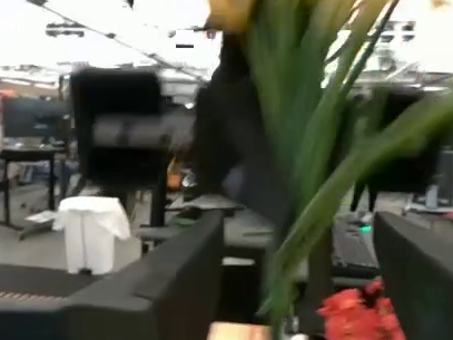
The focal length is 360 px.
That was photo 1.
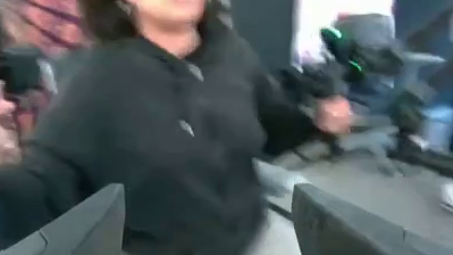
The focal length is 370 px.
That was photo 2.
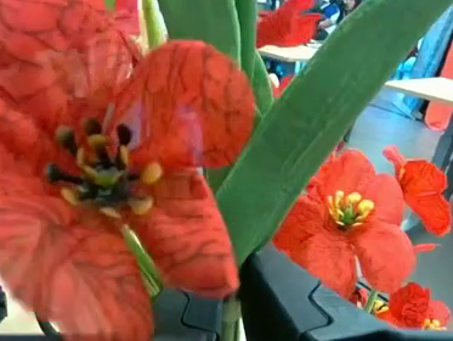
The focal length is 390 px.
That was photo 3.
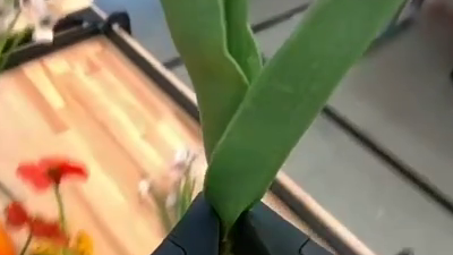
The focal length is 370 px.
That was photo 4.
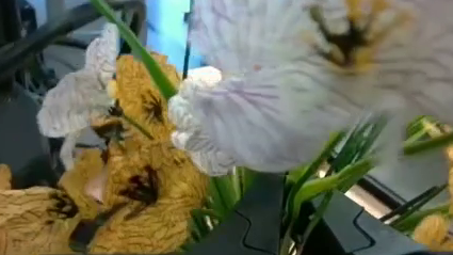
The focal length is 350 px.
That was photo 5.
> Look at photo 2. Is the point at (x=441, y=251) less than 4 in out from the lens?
Yes.
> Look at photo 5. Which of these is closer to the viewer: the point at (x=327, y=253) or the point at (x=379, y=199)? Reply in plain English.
The point at (x=327, y=253) is nearer the lens.
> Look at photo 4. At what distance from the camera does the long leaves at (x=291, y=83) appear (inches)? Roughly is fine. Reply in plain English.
It's roughly 4 in from the lens.
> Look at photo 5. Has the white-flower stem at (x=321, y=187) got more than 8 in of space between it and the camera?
No.
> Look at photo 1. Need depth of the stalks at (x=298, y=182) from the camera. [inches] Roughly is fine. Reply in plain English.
Maybe 5 in.
